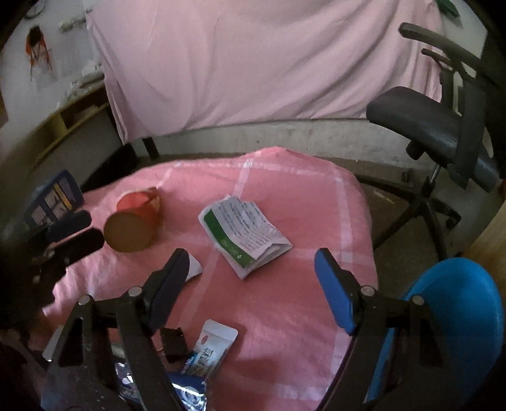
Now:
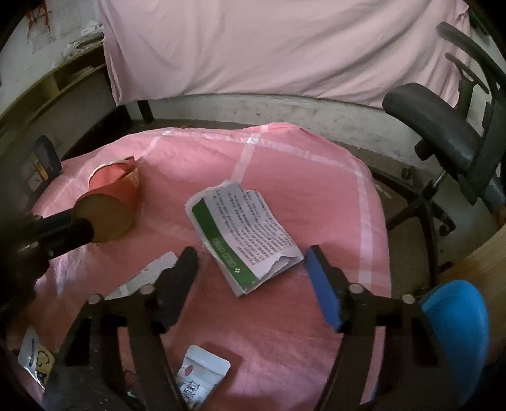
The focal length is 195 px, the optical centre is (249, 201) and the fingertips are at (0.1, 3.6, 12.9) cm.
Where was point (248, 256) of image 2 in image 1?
[247, 247]
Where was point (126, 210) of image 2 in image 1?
[148, 226]
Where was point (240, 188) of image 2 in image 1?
[238, 200]
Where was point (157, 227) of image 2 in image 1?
[176, 238]
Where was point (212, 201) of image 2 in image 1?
[217, 211]
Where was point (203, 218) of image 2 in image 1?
[213, 225]
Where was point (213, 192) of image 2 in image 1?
[218, 204]
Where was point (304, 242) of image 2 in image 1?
[291, 234]
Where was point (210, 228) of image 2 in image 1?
[219, 232]
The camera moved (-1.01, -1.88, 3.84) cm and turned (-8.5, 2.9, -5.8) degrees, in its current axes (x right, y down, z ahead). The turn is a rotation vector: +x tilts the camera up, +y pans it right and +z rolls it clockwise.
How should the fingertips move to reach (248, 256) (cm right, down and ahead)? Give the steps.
Match in image 1: (247, 247)
Lens distortion: small
Without the rotation = (247, 247) rotated by (8.5, -2.9, 5.8) degrees = (234, 216)
Parallax in y = 216 - 256 = -40 px
Pixels from centre = 216 - 201 = 15 px
Depth = (focal length · move down - pixels from centre · move ahead) / parallax = (195 · (-1.88) - 15 · 3.84) / (-40) = (-366.6 - 57.6) / (-40) = -424.2 / (-40) = 10.6 cm
Right of the camera = (x - centre x) · depth / focal length = (248 - 249) · 10.6 / 195 = -0.1 cm
Down from the camera = (y - centre y) · depth / focal length = (256 - 201) · 10.6 / 195 = 3.0 cm
Offset = (right, down, depth) - fingertips = (-0.1, 3.0, 10.6) - (0.1, 3.6, 12.9) = (-0.2, -0.6, -2.3) cm
Between the fingers? maybe
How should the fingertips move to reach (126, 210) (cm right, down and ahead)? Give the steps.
Match in image 1: (148, 226)
Lens distortion: large, but it mostly cancels out here
Without the rotation = (148, 226) rotated by (8.5, -2.9, 5.8) degrees = (135, 186)
Parallax in y = 186 - 210 = -24 px
Pixels from centre = 186 - 201 = -15 px
Depth = (focal length · move down - pixels from centre · move ahead) / parallax = (195 · (-1.88) - (-15) · 3.84) / (-24) = (-366.6 - (-57.6)) / (-24) = -309 / (-24) = 12.9 cm
Right of the camera ≈ -9.5 cm
Down from the camera ≈ 0.7 cm
Offset = (right, down, depth) - fingertips = (-9.5, 0.7, 12.9) - (0.1, 3.6, 12.9) = (-9.6, -2.9, 0.0) cm
Between the fingers? no
